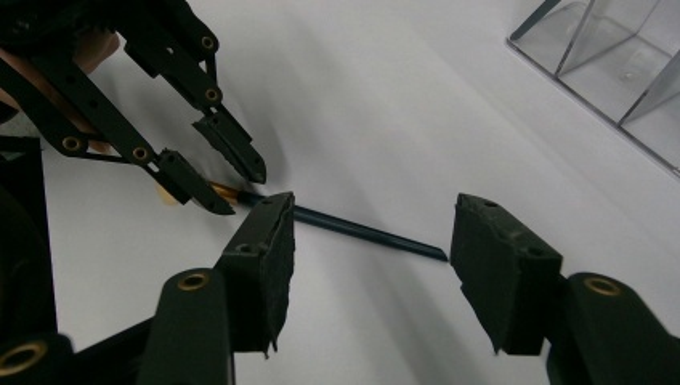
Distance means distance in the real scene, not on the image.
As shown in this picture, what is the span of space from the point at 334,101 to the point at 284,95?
0.112ft

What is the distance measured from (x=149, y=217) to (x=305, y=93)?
0.12 m

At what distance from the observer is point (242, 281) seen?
0.07m

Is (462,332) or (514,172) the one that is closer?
(462,332)

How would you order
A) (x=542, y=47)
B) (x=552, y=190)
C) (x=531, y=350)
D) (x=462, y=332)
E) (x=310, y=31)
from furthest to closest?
(x=310, y=31)
(x=542, y=47)
(x=552, y=190)
(x=462, y=332)
(x=531, y=350)

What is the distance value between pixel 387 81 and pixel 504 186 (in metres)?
0.09

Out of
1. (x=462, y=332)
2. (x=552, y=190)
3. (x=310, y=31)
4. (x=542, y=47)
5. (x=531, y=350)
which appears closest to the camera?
(x=531, y=350)

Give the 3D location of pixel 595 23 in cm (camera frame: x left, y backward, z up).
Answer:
(-13.0, -17.5, 8.6)

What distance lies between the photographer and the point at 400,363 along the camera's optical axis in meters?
0.14

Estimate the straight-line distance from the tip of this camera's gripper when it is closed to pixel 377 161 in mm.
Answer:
77

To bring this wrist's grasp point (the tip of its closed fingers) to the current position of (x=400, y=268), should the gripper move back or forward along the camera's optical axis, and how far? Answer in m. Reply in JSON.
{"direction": "forward", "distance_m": 0.043}

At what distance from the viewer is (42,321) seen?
290 mm

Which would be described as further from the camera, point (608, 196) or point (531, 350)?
point (608, 196)

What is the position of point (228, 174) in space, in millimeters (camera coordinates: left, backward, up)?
(64, -200, 11)

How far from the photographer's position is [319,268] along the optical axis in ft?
0.53

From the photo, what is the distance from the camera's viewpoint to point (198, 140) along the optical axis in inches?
8.55

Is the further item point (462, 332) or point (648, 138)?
point (648, 138)

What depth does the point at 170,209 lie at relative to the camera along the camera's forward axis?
0.20 m

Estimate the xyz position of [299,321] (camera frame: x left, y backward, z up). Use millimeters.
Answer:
(18, -153, -57)

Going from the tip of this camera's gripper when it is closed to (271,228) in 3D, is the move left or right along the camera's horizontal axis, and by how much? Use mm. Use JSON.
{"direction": "left", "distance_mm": 24}

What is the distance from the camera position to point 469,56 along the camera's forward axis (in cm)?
20.9

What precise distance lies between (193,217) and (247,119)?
0.07 m

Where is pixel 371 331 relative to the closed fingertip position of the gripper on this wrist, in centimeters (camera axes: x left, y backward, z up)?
(-0.4, -3.3, -5.1)

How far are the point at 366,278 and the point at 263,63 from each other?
167mm

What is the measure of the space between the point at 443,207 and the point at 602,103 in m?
0.10

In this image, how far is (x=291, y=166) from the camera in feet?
0.64

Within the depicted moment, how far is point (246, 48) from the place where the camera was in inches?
9.97
